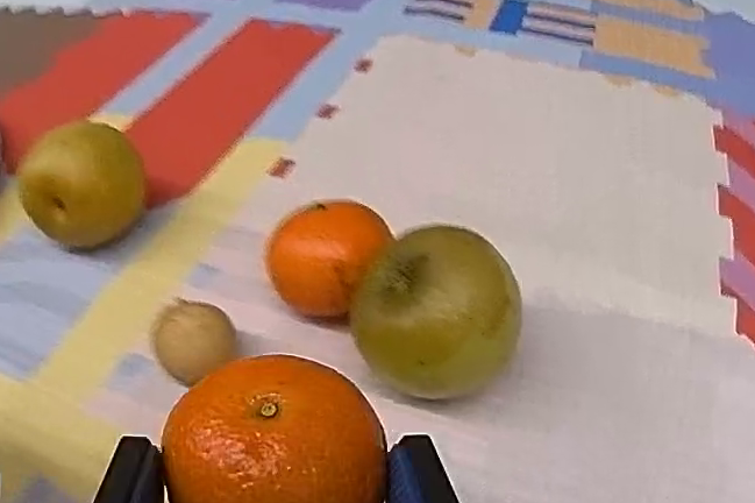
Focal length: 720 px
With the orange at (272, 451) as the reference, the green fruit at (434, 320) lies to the right in the picture.
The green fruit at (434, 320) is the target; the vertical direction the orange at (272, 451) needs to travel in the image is up.
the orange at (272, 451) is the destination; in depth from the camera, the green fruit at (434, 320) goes closer
